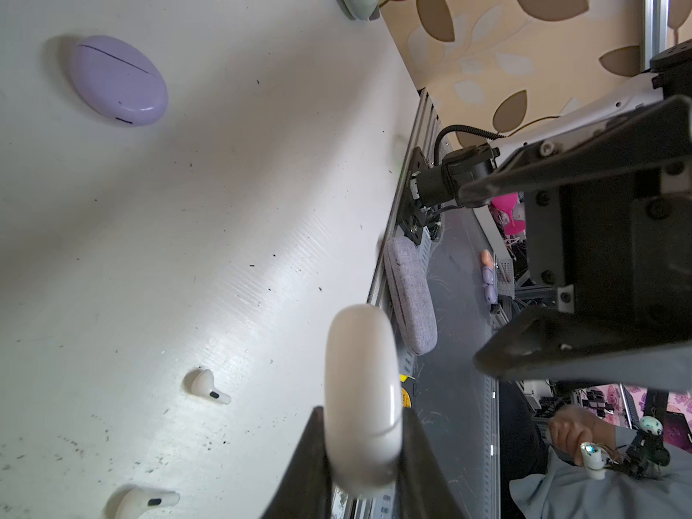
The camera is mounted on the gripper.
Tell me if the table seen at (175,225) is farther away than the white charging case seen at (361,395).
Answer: yes
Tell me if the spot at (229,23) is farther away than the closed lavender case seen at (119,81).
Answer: yes
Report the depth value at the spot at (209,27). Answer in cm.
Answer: 26.8 centimetres
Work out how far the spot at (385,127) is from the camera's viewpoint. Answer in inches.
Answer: 19.7 inches
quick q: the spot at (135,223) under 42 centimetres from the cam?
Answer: yes
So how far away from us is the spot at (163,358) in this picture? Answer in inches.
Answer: 7.9 inches
